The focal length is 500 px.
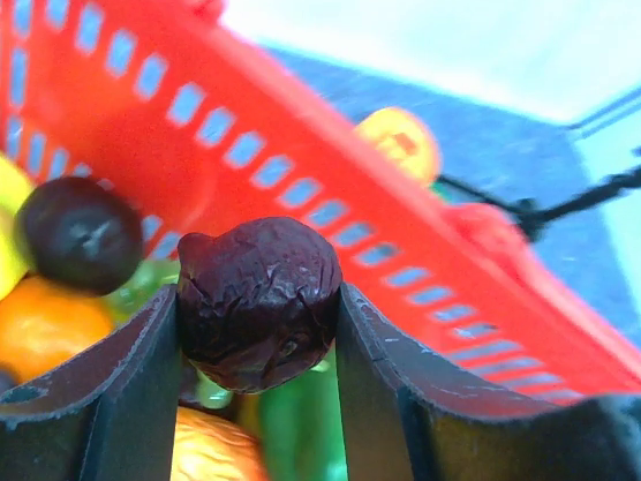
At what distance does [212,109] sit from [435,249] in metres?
0.113

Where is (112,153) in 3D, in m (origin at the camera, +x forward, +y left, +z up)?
(0.247, 0.108, 0.045)

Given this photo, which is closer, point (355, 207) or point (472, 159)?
point (355, 207)

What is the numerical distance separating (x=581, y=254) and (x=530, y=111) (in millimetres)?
229

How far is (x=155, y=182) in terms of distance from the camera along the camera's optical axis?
253 mm

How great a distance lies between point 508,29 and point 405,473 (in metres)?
0.664

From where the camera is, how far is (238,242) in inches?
5.16

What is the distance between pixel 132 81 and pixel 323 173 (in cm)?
9.2

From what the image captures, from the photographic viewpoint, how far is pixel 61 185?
228 millimetres

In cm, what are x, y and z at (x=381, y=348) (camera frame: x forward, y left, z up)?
(9.7, -1.1, -2.1)

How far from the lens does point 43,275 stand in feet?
0.763

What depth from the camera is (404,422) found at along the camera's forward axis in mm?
70

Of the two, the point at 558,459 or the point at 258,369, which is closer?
the point at 558,459

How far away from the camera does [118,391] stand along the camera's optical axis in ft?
0.237

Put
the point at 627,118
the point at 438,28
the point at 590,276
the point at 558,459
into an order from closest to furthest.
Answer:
1. the point at 558,459
2. the point at 438,28
3. the point at 590,276
4. the point at 627,118

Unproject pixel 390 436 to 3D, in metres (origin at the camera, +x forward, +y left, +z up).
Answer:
(0.078, -0.010, -0.030)

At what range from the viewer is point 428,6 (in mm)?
567

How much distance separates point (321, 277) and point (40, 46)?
0.175 metres

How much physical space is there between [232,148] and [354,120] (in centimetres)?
37.0

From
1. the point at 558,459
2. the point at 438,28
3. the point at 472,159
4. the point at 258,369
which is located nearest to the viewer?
the point at 558,459

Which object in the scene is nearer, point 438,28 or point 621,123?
point 438,28

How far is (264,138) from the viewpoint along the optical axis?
20.7 centimetres

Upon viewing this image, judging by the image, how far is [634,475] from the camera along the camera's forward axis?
1.33 inches
